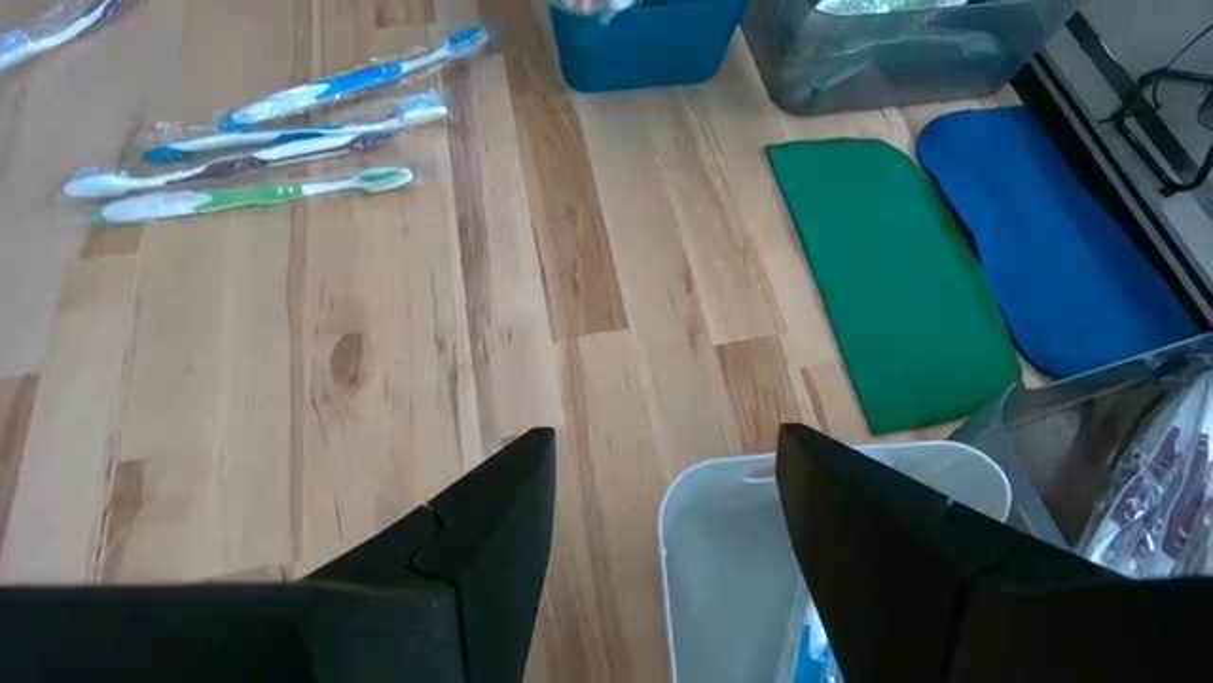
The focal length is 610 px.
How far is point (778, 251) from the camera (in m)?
0.373
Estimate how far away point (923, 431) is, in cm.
32.6
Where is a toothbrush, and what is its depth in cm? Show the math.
Position in the image: (296, 101)
Edge pixels: (218, 127), (485, 35)
Size in pixels = sqrt((485 - 218)**2 + (127 - 35)**2) = 282 px
Real size ~ 18.4 cm
Distance = focal length * real size / size in pixels = 610 * 18.4 / 282 = 39.8 cm
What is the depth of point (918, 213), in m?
0.387
